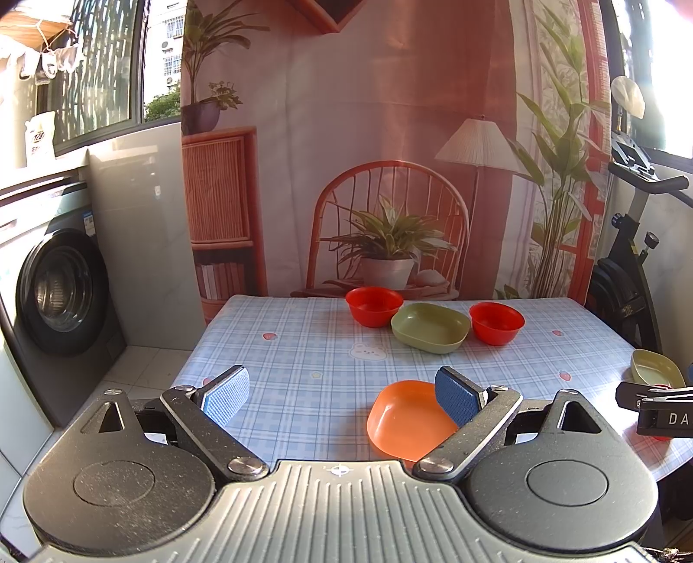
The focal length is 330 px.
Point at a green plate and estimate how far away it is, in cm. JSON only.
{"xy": [430, 327], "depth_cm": 61.4}
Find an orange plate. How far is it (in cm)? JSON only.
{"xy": [405, 418], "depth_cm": 40.8}
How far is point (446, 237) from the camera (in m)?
0.77
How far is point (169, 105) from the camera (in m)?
1.03
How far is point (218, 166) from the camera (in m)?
0.68
